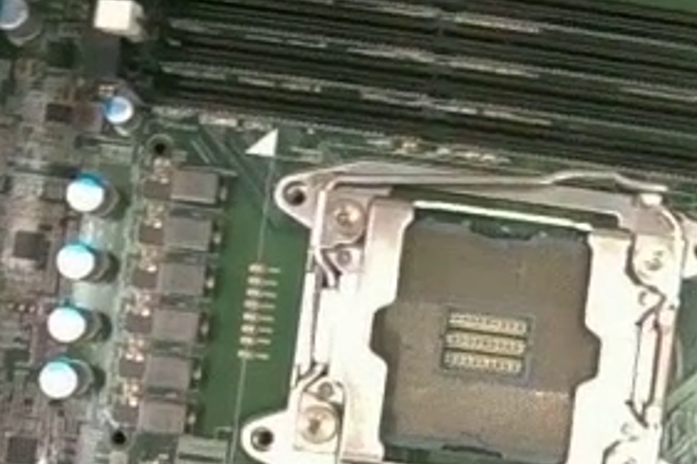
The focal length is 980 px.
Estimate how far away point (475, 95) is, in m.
0.222
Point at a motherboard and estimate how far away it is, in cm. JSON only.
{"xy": [353, 321], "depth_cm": 21.5}
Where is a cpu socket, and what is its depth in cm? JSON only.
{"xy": [487, 328], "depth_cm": 22.1}
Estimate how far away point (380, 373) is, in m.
0.215
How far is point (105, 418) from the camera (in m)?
0.222
